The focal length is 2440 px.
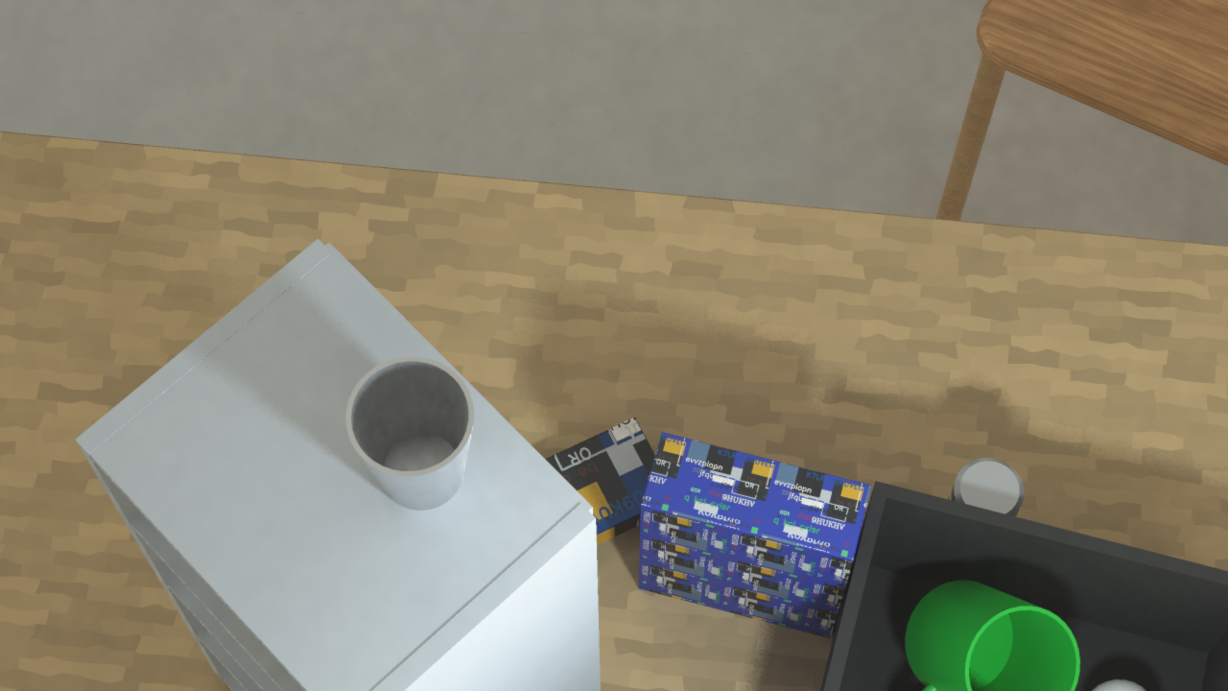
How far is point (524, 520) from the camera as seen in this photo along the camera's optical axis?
4.655ft

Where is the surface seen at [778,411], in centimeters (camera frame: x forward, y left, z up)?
(201.8, -13.6, -5.4)

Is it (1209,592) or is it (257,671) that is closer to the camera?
(257,671)

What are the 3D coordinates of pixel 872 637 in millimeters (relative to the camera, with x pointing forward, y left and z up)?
(1941, -205, -232)

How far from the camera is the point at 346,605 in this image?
4.593 feet

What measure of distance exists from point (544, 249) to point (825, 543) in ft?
1.46

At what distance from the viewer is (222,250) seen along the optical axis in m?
2.07

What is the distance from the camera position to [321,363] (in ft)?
4.78

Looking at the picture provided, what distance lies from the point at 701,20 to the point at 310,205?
3.361ft

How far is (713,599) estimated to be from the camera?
1.93 metres

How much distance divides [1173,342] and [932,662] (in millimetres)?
409

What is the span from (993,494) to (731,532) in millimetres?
220

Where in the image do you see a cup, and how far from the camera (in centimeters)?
(413,429), 143.0 centimeters

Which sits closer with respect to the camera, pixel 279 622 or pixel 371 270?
pixel 279 622

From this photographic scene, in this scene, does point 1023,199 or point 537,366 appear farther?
point 1023,199

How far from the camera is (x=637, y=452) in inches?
77.69

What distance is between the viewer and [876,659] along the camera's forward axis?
193.5 centimetres

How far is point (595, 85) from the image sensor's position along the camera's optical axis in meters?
2.97
